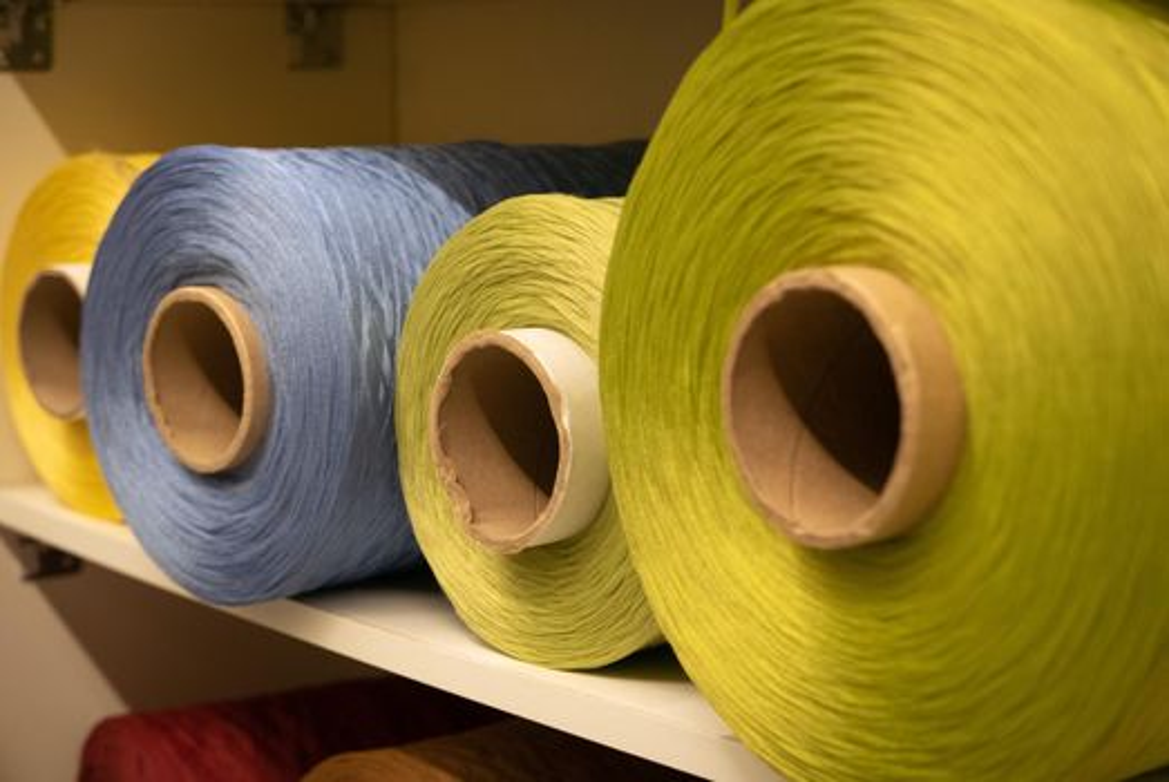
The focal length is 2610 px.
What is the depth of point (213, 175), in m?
0.788
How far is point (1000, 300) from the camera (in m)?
0.565
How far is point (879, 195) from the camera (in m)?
0.587
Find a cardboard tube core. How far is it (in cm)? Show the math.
Location: (843, 405)
Opposite edges: (825, 269), (859, 544)
Apparent size = sqrt((859 - 825)^2 + (544 - 269)^2) = 277 px
True size ≈ 6.5 cm
Depth = focal length * true size / apparent size = 2610 * 6.5 / 277 = 61.2 cm
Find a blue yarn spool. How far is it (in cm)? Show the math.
Location: (311, 336)
Opposite edges: (164, 568), (405, 148)
Apparent size = sqrt((405 - 164)^2 + (568 - 148)^2) = 484 px
True size ≈ 14.6 cm
Depth = focal length * true size / apparent size = 2610 * 14.6 / 484 = 78.7 cm
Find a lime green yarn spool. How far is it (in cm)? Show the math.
Location: (517, 439)
Opposite edges: (495, 211), (539, 662)
Apparent size = sqrt((539 - 495)^2 + (662 - 211)^2) = 453 px
True size ≈ 12.8 cm
Depth = focal length * true size / apparent size = 2610 * 12.8 / 453 = 73.7 cm
